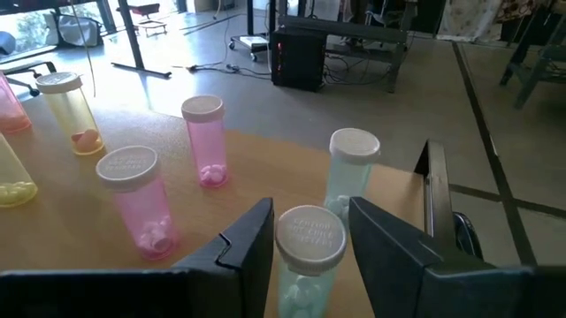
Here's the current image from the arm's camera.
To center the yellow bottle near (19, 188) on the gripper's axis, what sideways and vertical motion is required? The alignment correction needed for the yellow bottle near (19, 188) in the gripper frame is 18.9 centimetres left and 2.8 centimetres down.
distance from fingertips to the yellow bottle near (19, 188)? Looks like 20.5 centimetres.
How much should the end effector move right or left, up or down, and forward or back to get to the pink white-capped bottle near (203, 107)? Approximately 6.3 centimetres left, 2.4 centimetres up and 8.1 centimetres forward.
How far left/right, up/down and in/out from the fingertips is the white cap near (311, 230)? 0.3 centimetres left, 0.2 centimetres down and 1.1 centimetres back to get there.
